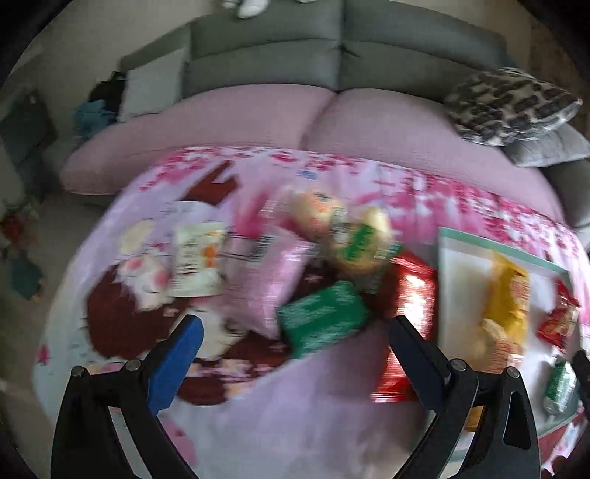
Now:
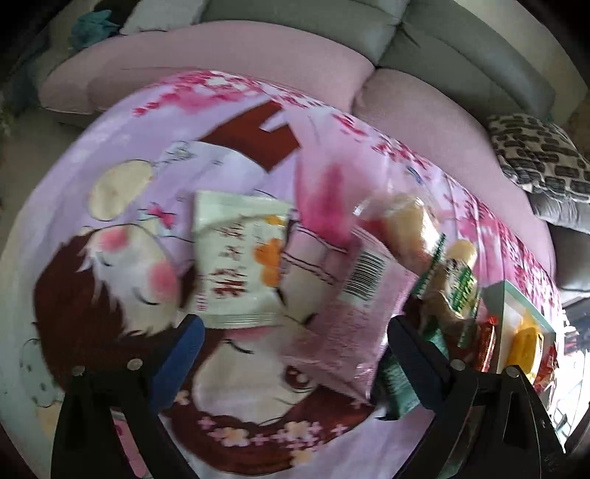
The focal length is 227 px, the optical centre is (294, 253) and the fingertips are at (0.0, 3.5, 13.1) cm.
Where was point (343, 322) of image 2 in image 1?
[242, 278]
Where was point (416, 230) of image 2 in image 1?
[307, 212]
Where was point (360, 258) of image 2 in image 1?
[258, 240]
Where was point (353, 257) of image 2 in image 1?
[258, 241]
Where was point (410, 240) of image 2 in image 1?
[305, 220]
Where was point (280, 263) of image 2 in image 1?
[220, 257]
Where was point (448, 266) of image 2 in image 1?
[338, 229]
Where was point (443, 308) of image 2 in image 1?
[338, 260]
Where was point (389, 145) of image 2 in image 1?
[319, 160]
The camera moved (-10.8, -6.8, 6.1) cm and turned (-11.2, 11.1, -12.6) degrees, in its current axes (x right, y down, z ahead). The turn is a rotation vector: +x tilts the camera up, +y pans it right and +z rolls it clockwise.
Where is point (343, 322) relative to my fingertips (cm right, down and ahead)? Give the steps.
Match in image 1: (242, 278)
Lens distortion: small
Without the rotation = (242, 278) rotated by (11.2, -11.1, 12.6) degrees = (193, 216)
Disparity in x = 193 − 343 = -150 px
Pixels from centre = 193 − 294 = -101 px
Depth = (focal length × move right − pixels from centre × move ahead) / disparity = (227 × (-10.8) − (-101) × 6.1) / (-150) = (-2451.6 − (-616.1)) / (-150) = -1835.5 / (-150) = 12.2 cm
Right of the camera ≈ 2.8 cm
Down from the camera ≈ 3.9 cm
Offset = (right, down, depth) − fingertips = (2.8, 3.9, 12.2) − (0.0, 3.5, 13.1) = (2.8, 0.4, -0.9) cm
If I closed now, would that point be between the fingertips? maybe
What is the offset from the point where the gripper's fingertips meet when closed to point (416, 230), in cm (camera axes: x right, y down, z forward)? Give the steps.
Match in image 1: (307, 212)
Lens distortion: too large to triangulate
Depth ≈ 15.4 cm
Right of the camera ≈ 9.3 cm
Down from the camera ≈ -1.8 cm
Offset = (right, down, depth) − fingertips = (9.3, -1.8, 15.4) − (0.0, 3.5, 13.1) = (9.3, -5.3, 2.3) cm
If I closed now, would that point be between the fingertips? no
